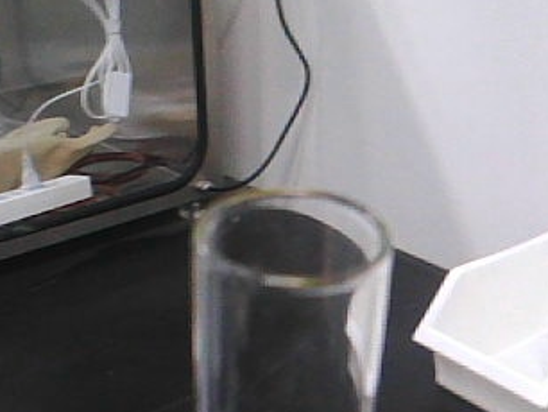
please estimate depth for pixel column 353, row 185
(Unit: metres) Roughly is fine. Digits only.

1.20

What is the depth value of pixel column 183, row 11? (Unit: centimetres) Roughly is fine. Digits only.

118

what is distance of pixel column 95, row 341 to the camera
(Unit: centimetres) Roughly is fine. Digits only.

95

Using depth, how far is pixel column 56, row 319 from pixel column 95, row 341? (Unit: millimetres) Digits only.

75

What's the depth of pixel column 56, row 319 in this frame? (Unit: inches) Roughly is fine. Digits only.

39

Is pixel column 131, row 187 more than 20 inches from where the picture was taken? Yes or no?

yes

